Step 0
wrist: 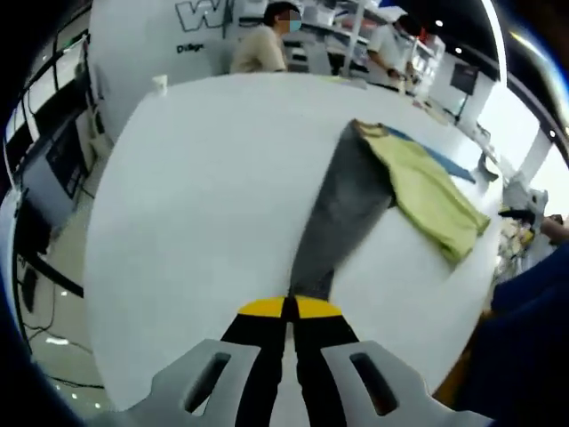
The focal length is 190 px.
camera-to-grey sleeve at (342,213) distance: 22.5 cm
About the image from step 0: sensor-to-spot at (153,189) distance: 23.7 cm
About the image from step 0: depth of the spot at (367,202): 26.4 cm
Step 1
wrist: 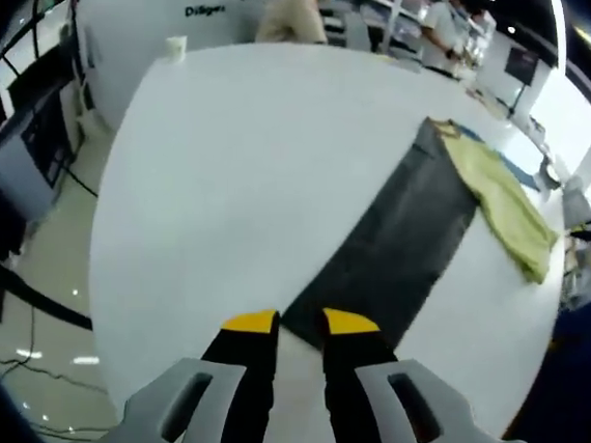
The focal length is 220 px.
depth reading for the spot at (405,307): 16.8 cm
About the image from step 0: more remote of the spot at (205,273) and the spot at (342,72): The spot at (342,72)
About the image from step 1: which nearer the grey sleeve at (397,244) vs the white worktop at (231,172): The grey sleeve
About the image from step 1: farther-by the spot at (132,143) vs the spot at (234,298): 8.9 cm
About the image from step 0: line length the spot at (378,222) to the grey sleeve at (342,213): 7.5 cm
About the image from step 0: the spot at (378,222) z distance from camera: 25.7 cm
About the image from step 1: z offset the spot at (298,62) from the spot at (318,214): 29.9 cm
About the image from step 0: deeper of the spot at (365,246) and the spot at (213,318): The spot at (365,246)
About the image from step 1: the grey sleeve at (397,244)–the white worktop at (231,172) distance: 19.2 cm
